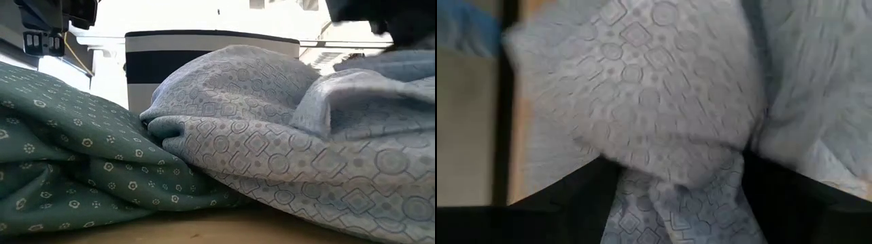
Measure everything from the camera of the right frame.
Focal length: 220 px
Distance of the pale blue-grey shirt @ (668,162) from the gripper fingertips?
0.02 metres.

